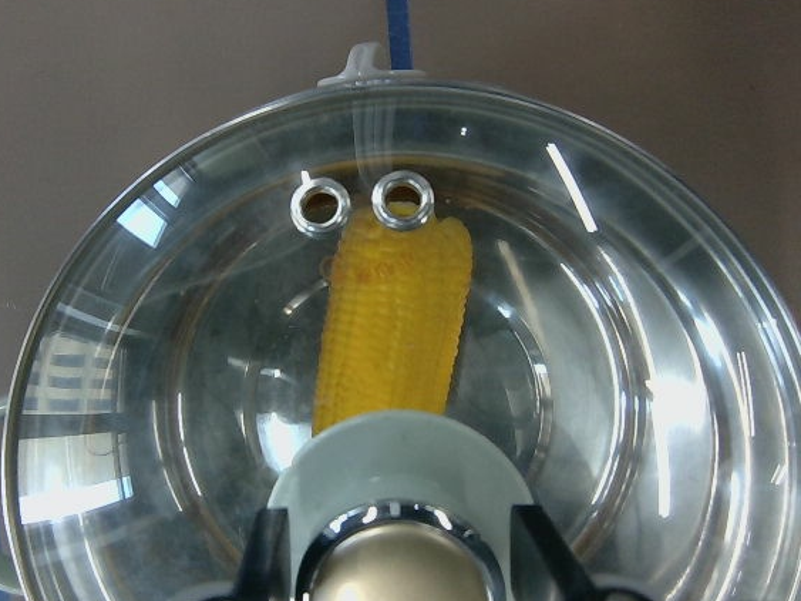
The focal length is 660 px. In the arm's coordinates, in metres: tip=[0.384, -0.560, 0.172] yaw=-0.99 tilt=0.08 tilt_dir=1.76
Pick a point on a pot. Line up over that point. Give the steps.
Pot: at (628, 361)
Where the gripper would land: (398, 540)
Gap right in the picture ~ 0.088 m
Gap up in the picture ~ 0.026 m
Picture right, in the arm's axes = (cos(yaw), sin(yaw)) = (cos(-0.99), sin(-0.99)) = (0.549, -0.836)
Picture up, in the arm's axes = (-sin(yaw), cos(yaw)) = (0.836, 0.549)
Move = gap right * picture right + gap up * picture up = 0.088 * (0.549, -0.836) + 0.026 * (0.836, 0.549) = (0.070, -0.059) m
New position = tip + move = (0.384, -0.560) + (0.070, -0.059) = (0.454, -0.619) m
Length of the move = sqrt(0.070**2 + (-0.059)**2) = 0.092 m
Lined up to begin with (within 0.02 m)? 0.092 >= 0.02, so no
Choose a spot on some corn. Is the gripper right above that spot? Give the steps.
Corn: at (397, 282)
Where the gripper would land: (398, 540)
Gap right in the picture ~ 0.000 m
Gap up in the picture ~ 0.060 m
Picture right, in the arm's axes = (cos(yaw), sin(yaw)) = (cos(-0.99), sin(-0.99)) = (0.549, -0.836)
Picture up, in the arm's axes = (-sin(yaw), cos(yaw)) = (0.836, 0.549)
Move = gap right * picture right + gap up * picture up = 0.000 * (0.549, -0.836) + 0.060 * (0.836, 0.549) = (0.050, 0.033) m
New position = tip + move = (0.384, -0.560) + (0.050, 0.033) = (0.434, -0.527) m
Length of the move = sqrt(0.050**2 + 0.033**2) = 0.060 m
Lined up (within 0.02 m)? 0.060 >= 0.02, so no
